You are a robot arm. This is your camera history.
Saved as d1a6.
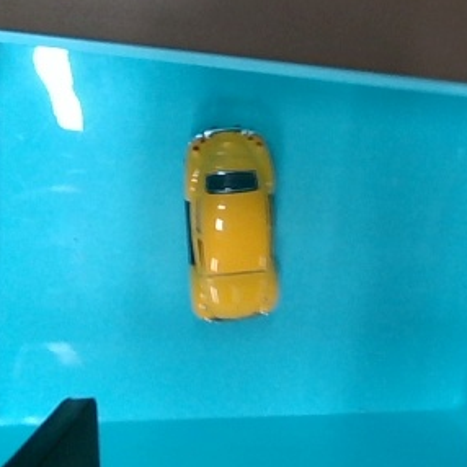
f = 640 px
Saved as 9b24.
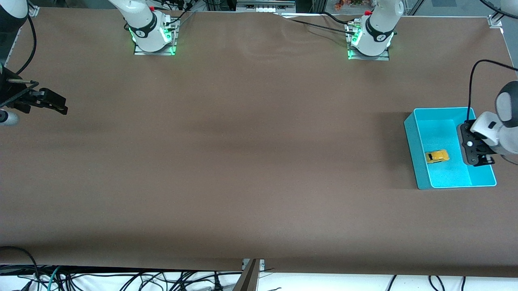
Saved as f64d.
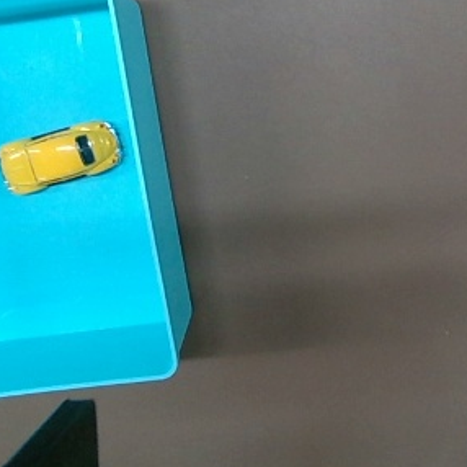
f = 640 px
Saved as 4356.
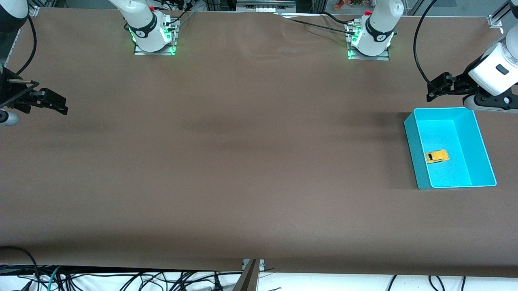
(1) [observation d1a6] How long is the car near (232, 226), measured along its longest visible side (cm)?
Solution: About 10.0 centimetres
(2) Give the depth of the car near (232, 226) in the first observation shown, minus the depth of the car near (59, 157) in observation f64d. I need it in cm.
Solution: -22.1 centimetres
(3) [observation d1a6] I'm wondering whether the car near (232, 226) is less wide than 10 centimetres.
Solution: Yep
